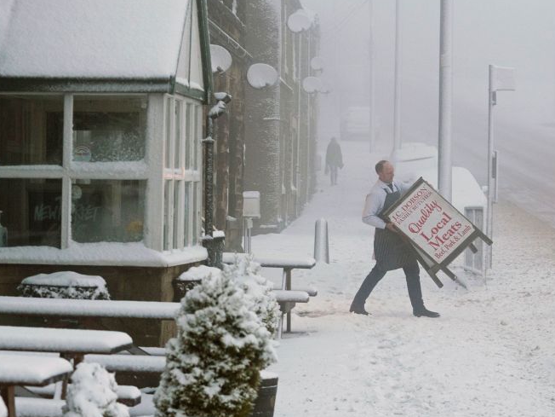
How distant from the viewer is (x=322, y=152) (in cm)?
7408

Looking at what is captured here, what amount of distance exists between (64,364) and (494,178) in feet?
50.4

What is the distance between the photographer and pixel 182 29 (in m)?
11.6

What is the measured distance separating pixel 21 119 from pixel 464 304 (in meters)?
7.94

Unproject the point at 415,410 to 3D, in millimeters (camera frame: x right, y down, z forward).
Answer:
(1064, 1552, 9429)

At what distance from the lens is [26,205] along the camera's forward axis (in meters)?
11.5

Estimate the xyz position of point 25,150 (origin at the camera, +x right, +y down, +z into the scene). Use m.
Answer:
(-2.37, -0.54, 11.55)

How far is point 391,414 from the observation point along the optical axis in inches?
364

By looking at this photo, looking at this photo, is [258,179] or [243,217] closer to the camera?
[243,217]

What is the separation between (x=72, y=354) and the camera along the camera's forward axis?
732cm

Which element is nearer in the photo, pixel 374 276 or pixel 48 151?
pixel 48 151

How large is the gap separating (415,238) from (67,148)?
6.18 meters

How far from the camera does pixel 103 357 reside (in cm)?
879

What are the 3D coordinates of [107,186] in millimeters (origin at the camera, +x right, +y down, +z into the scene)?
(-1594, -207, 11535)

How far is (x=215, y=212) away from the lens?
72.5ft

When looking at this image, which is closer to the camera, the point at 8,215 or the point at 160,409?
the point at 160,409

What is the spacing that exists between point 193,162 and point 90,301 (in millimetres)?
3782

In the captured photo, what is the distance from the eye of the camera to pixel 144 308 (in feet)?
31.4

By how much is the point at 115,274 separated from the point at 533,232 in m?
18.3

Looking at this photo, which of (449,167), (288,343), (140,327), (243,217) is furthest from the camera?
(243,217)

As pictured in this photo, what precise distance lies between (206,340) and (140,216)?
4917 millimetres

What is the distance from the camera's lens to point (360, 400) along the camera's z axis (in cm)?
977

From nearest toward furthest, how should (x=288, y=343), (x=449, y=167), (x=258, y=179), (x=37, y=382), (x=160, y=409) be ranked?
(x=37, y=382) → (x=160, y=409) → (x=288, y=343) → (x=449, y=167) → (x=258, y=179)
